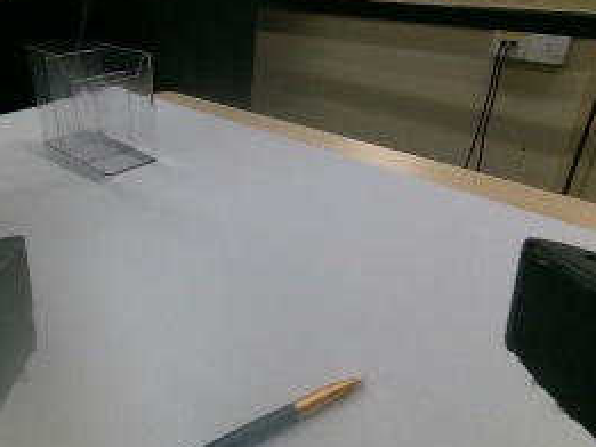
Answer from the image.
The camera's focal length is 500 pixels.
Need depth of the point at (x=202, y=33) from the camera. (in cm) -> About 124.2 centimeters.
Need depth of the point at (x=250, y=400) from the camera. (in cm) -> About 23.1 centimeters.
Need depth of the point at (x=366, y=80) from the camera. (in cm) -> About 166.4 centimeters.
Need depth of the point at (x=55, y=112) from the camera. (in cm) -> About 44.8 centimeters.
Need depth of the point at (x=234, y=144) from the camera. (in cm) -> About 52.1 centimeters.
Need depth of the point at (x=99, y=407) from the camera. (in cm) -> About 21.7 centimeters.
